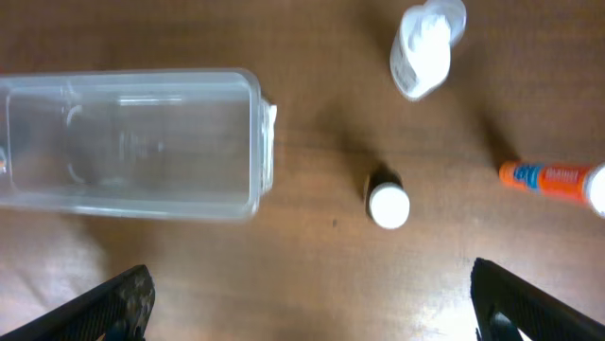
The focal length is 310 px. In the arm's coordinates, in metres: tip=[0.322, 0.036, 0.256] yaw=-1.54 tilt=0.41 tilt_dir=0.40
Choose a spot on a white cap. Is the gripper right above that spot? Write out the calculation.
White cap: pixel (389, 199)
Where the gripper would land: (336, 189)
Error right in the picture: about 0.046 m
Error up in the picture: about 0.005 m (measured in the arm's xy plane; from this camera angle, the point appears below the landing spot)
Picture right, in the arm's axes = (cos(yaw), sin(yaw)) = (cos(-1.54), sin(-1.54)) = (0.031, -1.000)
Picture up, in the arm's axes = (-sin(yaw), cos(yaw)) = (1.000, 0.031)
Move = error right * picture right + error up * picture up = 0.046 * (0.031, -1.000) + 0.005 * (1.000, 0.031) = (0.006, -0.046) m
New position = tip + move = (0.322, 0.036) + (0.006, -0.046) = (0.328, -0.010) m
Length of the move = sqrt(0.006^2 + (-0.046)^2) = 0.046 m
Lined up (within 0.02 m)? 0.046 >= 0.02, so no
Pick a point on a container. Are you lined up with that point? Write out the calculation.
Container: pixel (144, 145)
Where the gripper would land: (336, 189)
Error right in the picture: about -0.250 m
Error up in the picture: about 0.052 m
Picture right, in the arm's axes = (cos(yaw), sin(yaw)) = (cos(-1.54), sin(-1.54)) = (0.031, -1.000)
Picture up, in the arm's axes = (-sin(yaw), cos(yaw)) = (1.000, 0.031)
Move = error right * picture right + error up * picture up = -0.250 * (0.031, -1.000) + 0.052 * (1.000, 0.031) = (0.044, 0.252) m
New position = tip + move = (0.322, 0.036) + (0.044, 0.252) = (0.366, 0.288) m
Length of the move = sqrt(0.044^2 + 0.252^2) = 0.256 m
Lined up (within 0.02 m)? 0.256 >= 0.02, so no
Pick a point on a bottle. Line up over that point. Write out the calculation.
Bottle: pixel (433, 22)
Where the gripper would land: (336, 189)
Error right in the picture: about 0.073 m
Error up in the picture: about 0.134 m
Picture right, in the arm's axes = (cos(yaw), sin(yaw)) = (cos(-1.54), sin(-1.54)) = (0.031, -1.000)
Picture up, in the arm's axes = (-sin(yaw), cos(yaw)) = (1.000, 0.031)
Move = error right * picture right + error up * picture up = 0.073 * (0.031, -1.000) + 0.134 * (1.000, 0.031) = (0.136, -0.069) m
New position = tip + move = (0.322, 0.036) + (0.136, -0.069) = (0.458, -0.033) m
Length of the move = sqrt(0.136^2 + (-0.069)^2) = 0.153 m
Lined up to begin with (within 0.02 m)? 0.153 >= 0.02, so no
